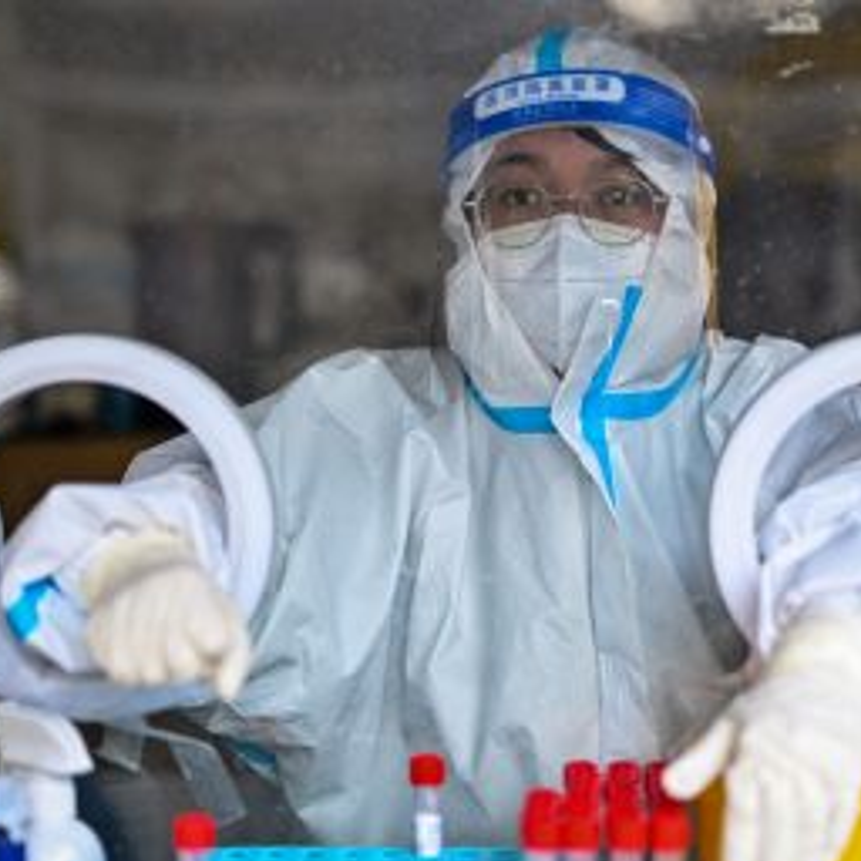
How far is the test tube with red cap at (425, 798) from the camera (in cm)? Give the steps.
Edges: (427, 752), (427, 858)
True span ≈ 6.3 cm
Span in pixels = 858 − 752 = 106 px
Focal length ≈ 3510 px
Distance from the camera = focal length × true span / span in pixels = 3510 × 6.3 / 106 = 208.6 cm
